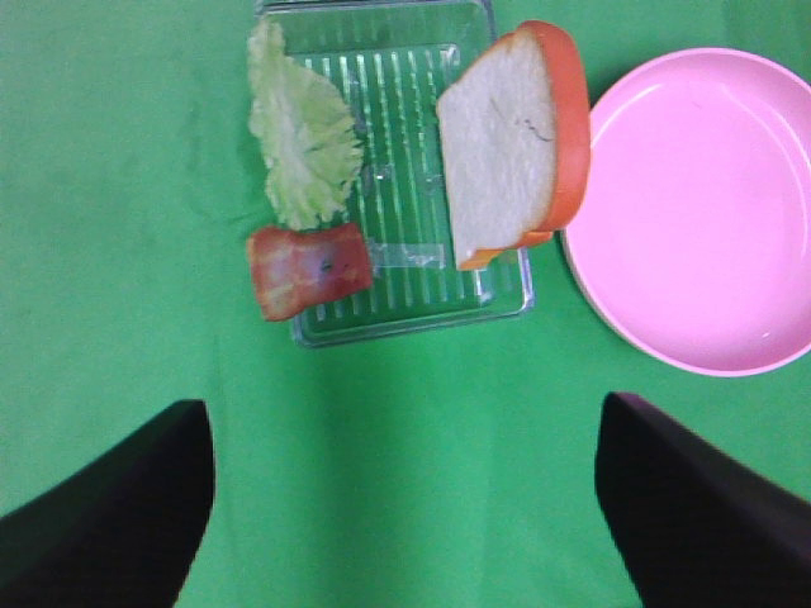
The side of the gripper that the plate at pixel column 686, row 240 is on is the right.
The forward offset of the plate at pixel column 686, row 240 from the gripper's fingertips along the gripper's pointing direction is 29 centimeters.
